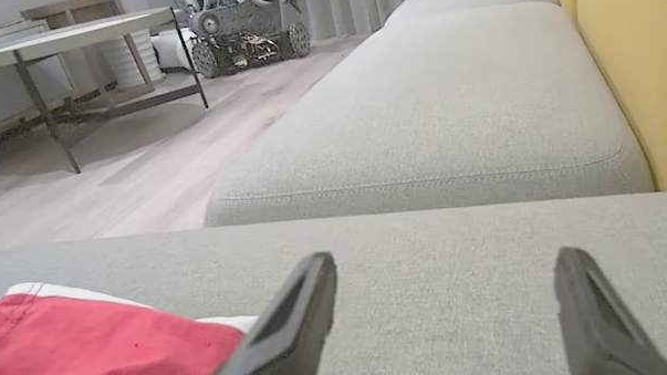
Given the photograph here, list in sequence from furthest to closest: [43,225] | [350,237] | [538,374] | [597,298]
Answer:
1. [43,225]
2. [350,237]
3. [538,374]
4. [597,298]

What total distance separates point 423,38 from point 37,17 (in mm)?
2446

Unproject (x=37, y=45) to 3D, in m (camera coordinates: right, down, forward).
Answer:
(-1.005, -0.483, 2.121)

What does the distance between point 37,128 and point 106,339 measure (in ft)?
10.37

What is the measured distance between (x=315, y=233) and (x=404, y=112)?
0.32 m

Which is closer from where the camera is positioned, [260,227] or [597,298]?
[597,298]

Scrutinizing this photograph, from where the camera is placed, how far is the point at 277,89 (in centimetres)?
279.5

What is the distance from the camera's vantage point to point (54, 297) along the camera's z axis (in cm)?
32.9

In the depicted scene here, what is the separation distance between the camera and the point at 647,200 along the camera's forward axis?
0.39 m

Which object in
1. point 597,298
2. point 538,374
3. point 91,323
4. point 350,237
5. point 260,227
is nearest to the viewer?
point 597,298

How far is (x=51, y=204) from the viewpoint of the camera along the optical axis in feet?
6.44

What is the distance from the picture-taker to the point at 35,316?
1.049ft

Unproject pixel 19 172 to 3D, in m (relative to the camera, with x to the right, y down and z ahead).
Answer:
(-1.230, -0.054, 2.427)

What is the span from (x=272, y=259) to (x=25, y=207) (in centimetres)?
180.0

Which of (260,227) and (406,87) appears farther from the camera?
(406,87)

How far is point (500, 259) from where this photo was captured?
0.35 metres

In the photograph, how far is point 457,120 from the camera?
2.254 feet

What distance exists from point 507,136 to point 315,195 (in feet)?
0.78

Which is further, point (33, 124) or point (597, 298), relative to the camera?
point (33, 124)

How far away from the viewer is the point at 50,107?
297.0cm

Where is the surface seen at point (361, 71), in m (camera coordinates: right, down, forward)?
(0.054, -0.215, 1.044)

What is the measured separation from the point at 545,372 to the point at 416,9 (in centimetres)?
176.7

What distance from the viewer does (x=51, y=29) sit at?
9.759 ft
